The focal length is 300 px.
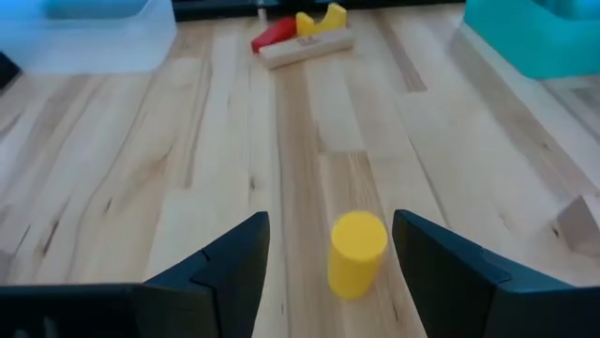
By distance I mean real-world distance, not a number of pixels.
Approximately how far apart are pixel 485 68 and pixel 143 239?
401 millimetres

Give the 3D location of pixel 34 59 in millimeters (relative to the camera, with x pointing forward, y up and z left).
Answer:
(357, 133, 319)

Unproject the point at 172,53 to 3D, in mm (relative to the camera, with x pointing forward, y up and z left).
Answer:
(400, 157, 174)

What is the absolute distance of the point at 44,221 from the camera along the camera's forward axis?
0.239 m

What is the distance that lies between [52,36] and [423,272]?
0.440m

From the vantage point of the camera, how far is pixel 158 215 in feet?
0.786

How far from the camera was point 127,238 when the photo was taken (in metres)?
0.227

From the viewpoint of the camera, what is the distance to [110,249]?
0.727ft

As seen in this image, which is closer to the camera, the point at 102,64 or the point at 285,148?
the point at 285,148

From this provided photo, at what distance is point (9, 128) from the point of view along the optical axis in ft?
1.025

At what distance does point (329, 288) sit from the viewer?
7.83 inches

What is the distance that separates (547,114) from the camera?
0.302 m

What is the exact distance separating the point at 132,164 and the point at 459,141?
302mm

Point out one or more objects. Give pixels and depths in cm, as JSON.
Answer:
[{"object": "short yellow cylinder", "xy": [356, 253], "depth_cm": 15.1}]

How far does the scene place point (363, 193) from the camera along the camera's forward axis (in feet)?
0.812

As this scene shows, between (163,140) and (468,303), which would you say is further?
(163,140)

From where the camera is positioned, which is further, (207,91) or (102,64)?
(102,64)

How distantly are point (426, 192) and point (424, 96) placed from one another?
0.430ft
